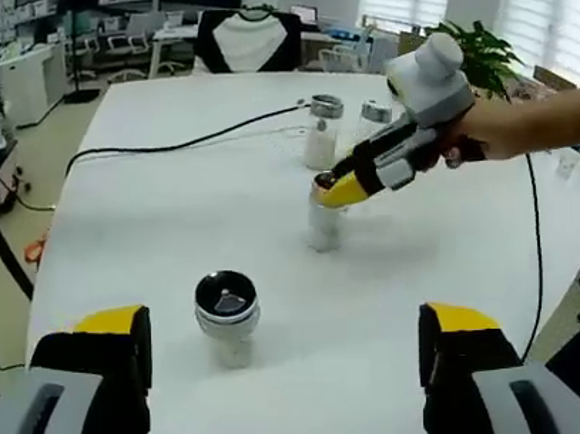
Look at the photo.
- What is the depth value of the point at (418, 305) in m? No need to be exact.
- I'd estimate 0.31 meters.
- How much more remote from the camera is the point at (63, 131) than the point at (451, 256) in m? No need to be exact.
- Estimated 1.84 meters.
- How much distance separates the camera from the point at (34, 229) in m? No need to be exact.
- 1.28 meters, roughly.
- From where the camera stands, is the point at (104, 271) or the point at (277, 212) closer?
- Closer: the point at (104, 271)
